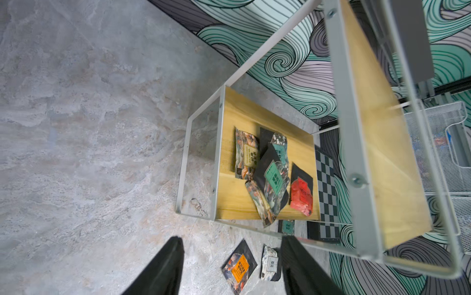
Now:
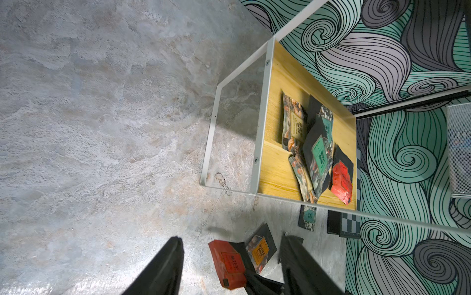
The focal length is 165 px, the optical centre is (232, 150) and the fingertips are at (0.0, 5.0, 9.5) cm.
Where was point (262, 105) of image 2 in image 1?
[217, 143]
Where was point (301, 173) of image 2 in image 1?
[258, 196]
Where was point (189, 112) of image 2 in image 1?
[162, 146]
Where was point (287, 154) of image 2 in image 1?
[243, 180]
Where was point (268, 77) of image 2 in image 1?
[221, 118]
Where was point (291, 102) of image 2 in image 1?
[244, 135]
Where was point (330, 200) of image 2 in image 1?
[291, 214]
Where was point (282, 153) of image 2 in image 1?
[238, 180]
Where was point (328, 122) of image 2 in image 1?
[281, 147]
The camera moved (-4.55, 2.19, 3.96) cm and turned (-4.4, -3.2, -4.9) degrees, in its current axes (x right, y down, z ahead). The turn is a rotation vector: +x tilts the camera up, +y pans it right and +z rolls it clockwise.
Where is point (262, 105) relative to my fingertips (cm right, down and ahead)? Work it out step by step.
In image 1: (217, 143)
Lens distortion: small
Without the rotation = (217, 143) rotated by (4.4, 3.2, 4.9) degrees = (227, 129)
Parallax in x = 227 - 262 = -35 px
Pixels from centre = 227 - 232 = -5 px
Depth = (focal length · move right - pixels from centre · move ahead) / parallax = (165 · (-4.55) - (-5) · 3.96) / (-35) = (-750.75 - (-19.8)) / (-35) = -730.95 / (-35) = 20.9 cm
Right of the camera ≈ 3.8 cm
Down from the camera ≈ -5.3 cm
From the fingertips = (right, down, depth) - fingertips = (3.8, -5.3, 20.9) - (0.0, 5.0, 9.5) = (3.8, -10.3, 11.4) cm
Between the fingers? no
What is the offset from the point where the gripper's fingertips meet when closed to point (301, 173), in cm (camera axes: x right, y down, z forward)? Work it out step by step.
In image 1: (258, 196)
Lens distortion: small
Without the rotation = (258, 196) rotated by (4.4, 3.2, 4.9) degrees = (263, 185)
Parallax in x = 263 - 301 = -38 px
Pixels from centre = 263 - 232 = 31 px
Depth = (focal length · move right - pixels from centre · move ahead) / parallax = (165 · (-4.55) - 31 · 3.96) / (-38) = (-750.75 - 122.76) / (-38) = -873.51 / (-38) = 23.0 cm
Right of the camera = (x - centre x) · depth / focal length = (301 - 232) · 23.0 / 165 = 9.6 cm
Down from the camera = (y - centre y) · depth / focal length = (173 - 150) · 23.0 / 165 = 3.2 cm
From the fingertips = (right, down, depth) - fingertips = (9.6, 3.2, 23.0) - (0.0, 5.0, 9.5) = (9.6, -1.8, 13.5) cm
Between the fingers? no
